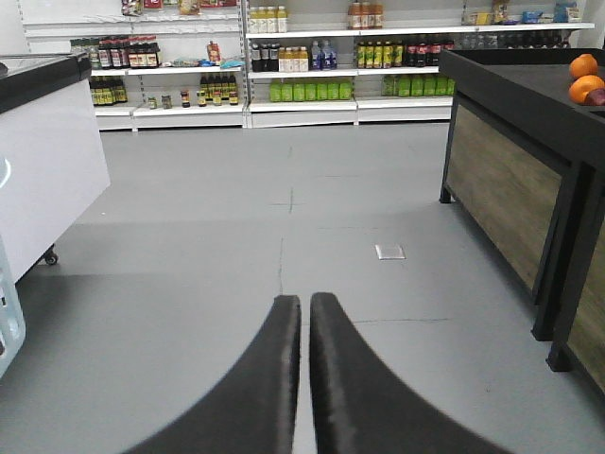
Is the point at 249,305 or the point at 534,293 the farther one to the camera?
the point at 249,305

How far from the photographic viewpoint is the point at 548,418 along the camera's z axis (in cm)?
122.2

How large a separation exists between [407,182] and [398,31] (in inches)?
63.29

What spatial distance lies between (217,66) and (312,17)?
3.001 ft

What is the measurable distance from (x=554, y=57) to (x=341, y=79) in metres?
2.01

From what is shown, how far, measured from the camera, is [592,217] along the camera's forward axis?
114.3 centimetres

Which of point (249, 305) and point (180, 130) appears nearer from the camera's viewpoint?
point (249, 305)

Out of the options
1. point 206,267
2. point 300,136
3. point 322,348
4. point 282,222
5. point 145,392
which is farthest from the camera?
point 300,136

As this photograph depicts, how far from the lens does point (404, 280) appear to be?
1.82 metres

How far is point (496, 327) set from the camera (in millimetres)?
1554

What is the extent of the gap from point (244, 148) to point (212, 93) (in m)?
0.83

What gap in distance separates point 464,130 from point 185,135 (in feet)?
7.79

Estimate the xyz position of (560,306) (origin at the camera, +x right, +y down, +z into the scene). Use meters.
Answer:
(0.782, 0.286, 1.418)

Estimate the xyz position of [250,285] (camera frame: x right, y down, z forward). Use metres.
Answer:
(-0.191, 0.288, 1.833)

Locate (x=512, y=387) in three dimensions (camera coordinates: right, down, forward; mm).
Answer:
(596, 492, 1322)

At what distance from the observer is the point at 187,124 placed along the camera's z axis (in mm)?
3952

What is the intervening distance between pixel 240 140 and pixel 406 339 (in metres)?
2.46

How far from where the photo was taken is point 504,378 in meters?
1.35

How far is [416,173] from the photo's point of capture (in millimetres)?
2874

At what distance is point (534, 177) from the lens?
4.842 ft

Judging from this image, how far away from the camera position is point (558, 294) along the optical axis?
139.8 centimetres

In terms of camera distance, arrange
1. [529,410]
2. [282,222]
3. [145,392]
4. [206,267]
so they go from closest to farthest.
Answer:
1. [529,410]
2. [145,392]
3. [206,267]
4. [282,222]

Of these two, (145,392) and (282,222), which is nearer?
(145,392)
